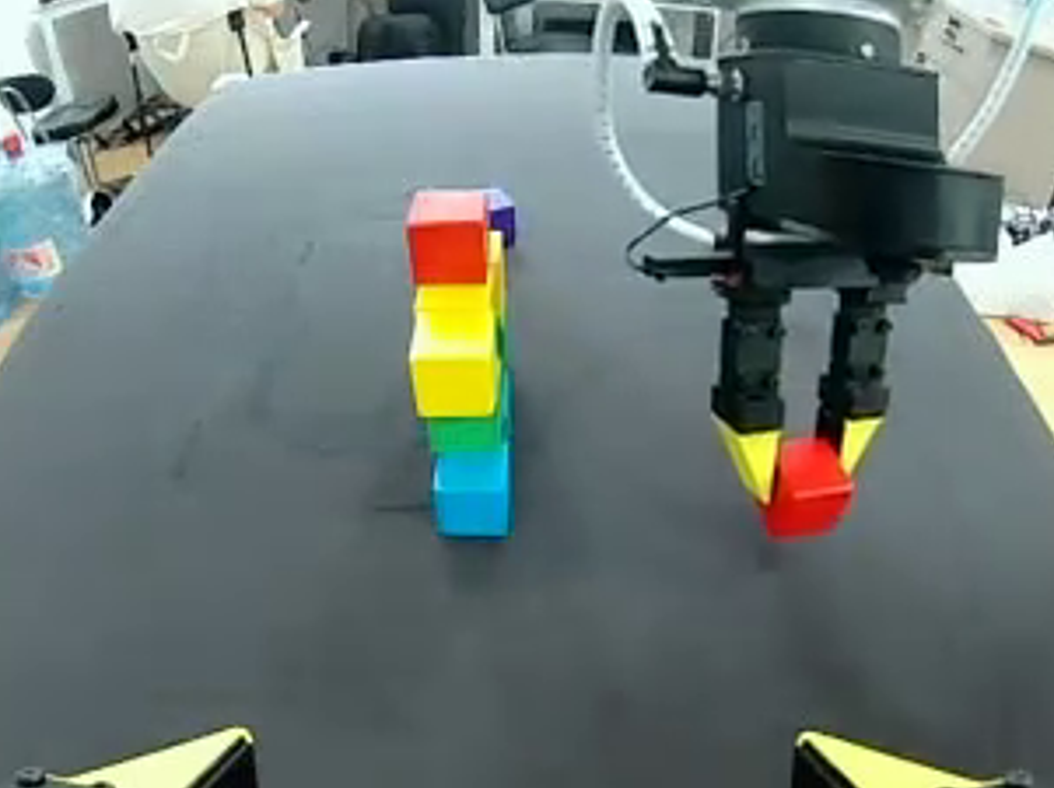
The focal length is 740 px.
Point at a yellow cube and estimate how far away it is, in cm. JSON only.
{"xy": [453, 344], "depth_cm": 27.7}
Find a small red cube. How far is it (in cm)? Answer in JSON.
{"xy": [453, 229], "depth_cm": 28.0}
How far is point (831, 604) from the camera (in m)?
0.301
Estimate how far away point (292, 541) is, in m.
0.327
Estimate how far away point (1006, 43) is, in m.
1.379
